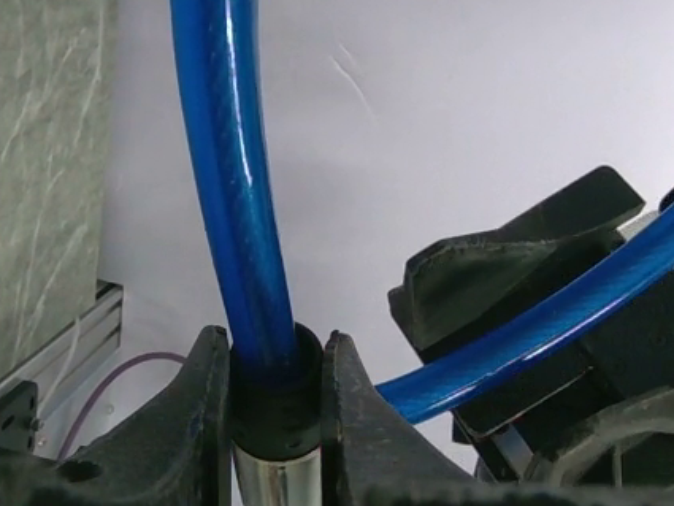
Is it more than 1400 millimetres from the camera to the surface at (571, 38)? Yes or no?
No.

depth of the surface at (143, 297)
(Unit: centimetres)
The camera is 70.4 centimetres from the surface at (143, 297).

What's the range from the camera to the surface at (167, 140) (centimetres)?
The depth is 65.7 centimetres.

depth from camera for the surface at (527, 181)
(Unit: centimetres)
Somewhere near 63.9 centimetres.

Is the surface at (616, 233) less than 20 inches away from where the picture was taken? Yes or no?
Yes.

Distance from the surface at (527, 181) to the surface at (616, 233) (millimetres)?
approx 407 millimetres

